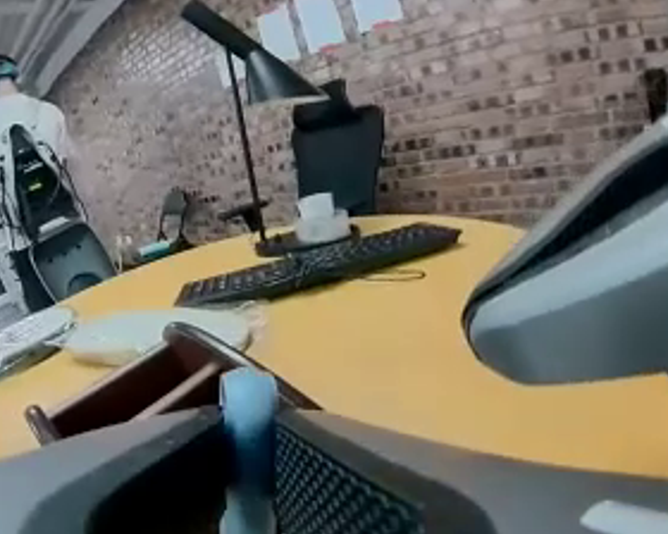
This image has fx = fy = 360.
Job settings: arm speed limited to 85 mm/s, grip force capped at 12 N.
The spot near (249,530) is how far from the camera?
around 108 millimeters
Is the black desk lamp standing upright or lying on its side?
Standing upright
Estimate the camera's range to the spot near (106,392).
around 170 millimeters
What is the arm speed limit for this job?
85 mm/s
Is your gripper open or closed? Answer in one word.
Open
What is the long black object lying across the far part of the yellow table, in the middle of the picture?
It is a black computer keyboard.
